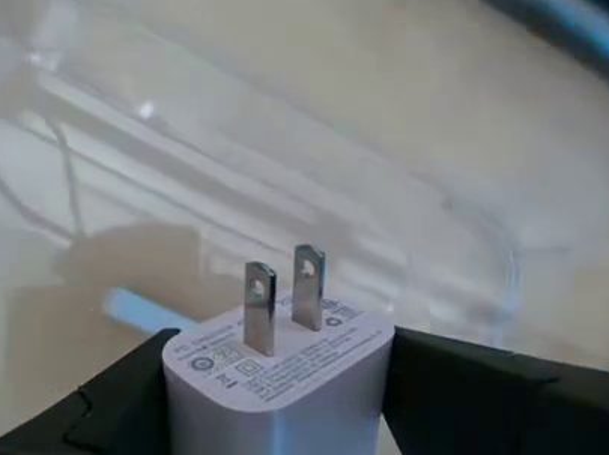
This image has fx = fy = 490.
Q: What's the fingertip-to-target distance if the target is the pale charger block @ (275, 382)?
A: 2.8cm
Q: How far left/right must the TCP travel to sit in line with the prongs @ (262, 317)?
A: left 0.6cm
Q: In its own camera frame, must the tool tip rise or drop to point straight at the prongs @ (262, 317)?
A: up
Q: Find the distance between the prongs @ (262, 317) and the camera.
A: 8.9cm
